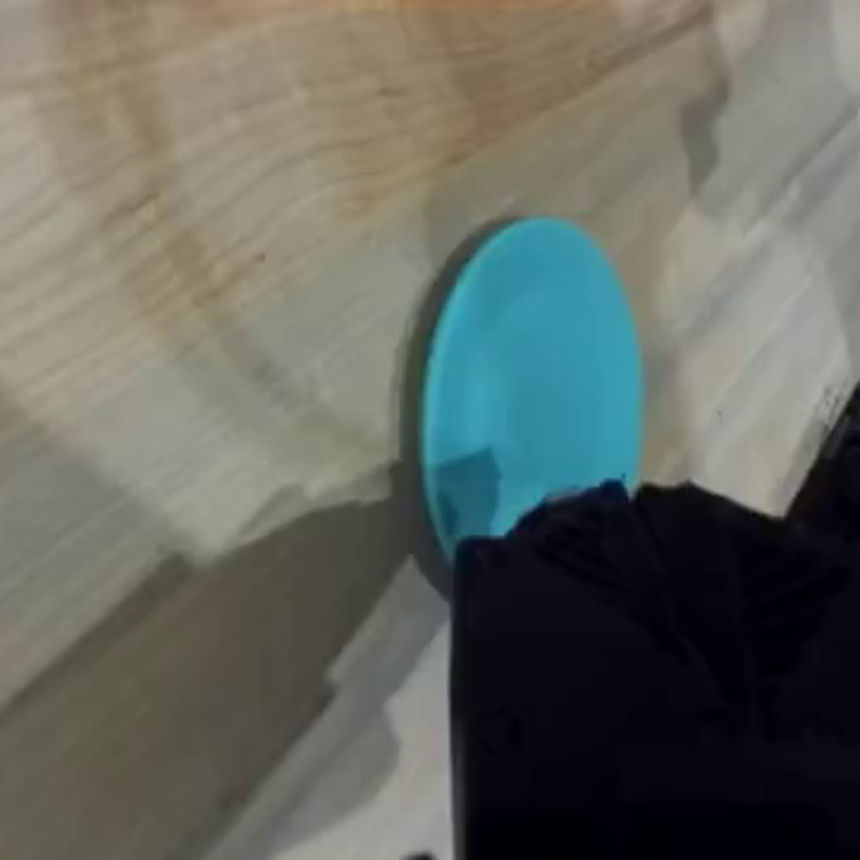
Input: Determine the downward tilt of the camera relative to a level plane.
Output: Roughly 40°.
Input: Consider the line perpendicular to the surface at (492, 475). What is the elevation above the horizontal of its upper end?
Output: Roughly 86°.
